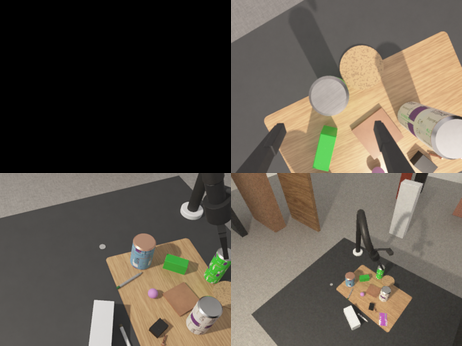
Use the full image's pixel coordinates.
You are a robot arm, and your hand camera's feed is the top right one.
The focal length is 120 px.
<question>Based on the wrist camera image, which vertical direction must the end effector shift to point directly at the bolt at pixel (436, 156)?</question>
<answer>down</answer>
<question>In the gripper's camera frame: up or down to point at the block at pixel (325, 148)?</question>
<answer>down</answer>
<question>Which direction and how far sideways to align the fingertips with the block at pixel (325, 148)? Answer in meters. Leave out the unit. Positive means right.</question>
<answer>-0.024</answer>
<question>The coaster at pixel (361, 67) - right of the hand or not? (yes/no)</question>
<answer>Yes</answer>
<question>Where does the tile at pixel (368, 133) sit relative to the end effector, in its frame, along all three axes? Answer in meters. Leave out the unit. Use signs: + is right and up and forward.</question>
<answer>0.072, -0.145, 0.109</answer>
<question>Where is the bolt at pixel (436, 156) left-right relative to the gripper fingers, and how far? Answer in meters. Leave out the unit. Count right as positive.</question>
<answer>0.235</answer>
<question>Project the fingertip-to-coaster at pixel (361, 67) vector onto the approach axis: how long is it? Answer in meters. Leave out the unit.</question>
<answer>0.182</answer>
